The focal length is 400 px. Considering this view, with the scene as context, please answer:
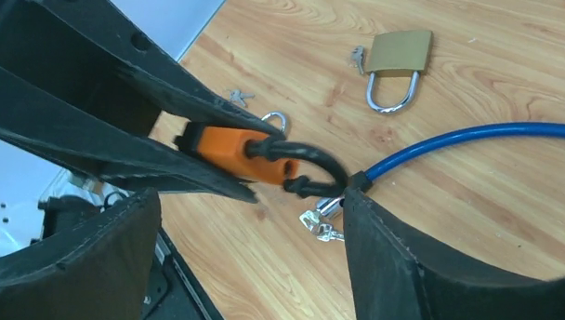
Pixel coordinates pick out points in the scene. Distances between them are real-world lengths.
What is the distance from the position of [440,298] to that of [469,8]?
0.459 m

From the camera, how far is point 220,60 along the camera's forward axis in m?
0.638

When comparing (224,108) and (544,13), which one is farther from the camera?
(544,13)

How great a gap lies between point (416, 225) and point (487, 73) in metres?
0.170

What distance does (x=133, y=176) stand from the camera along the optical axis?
20.2 centimetres

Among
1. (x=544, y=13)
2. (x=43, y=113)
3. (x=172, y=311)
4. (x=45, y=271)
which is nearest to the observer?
(x=45, y=271)

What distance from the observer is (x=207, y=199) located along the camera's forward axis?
53.8cm

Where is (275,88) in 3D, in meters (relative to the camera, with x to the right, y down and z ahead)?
(-0.011, -0.099, 0.551)

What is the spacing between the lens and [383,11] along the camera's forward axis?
0.504 m

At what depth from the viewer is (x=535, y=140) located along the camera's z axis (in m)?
0.362

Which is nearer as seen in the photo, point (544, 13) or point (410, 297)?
point (410, 297)

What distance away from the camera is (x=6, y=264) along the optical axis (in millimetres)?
77

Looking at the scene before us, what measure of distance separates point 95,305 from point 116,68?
4.69 inches

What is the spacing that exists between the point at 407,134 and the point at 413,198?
7.1 centimetres

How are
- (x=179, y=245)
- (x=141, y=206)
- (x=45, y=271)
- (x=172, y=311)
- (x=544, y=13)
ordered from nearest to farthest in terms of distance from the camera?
(x=45, y=271), (x=141, y=206), (x=544, y=13), (x=172, y=311), (x=179, y=245)

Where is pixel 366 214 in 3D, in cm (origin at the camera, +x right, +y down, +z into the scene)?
(2.4, 1.5, 11.5)

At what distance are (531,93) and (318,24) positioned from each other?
0.283 metres

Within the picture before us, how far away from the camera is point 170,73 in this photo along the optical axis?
173 millimetres

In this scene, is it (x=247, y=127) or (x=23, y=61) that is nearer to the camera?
(x=23, y=61)

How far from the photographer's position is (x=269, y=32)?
0.602m

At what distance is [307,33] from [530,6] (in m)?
0.265

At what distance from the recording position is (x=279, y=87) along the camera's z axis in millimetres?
548

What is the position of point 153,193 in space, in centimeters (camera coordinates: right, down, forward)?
(-4.6, 1.2, 14.0)
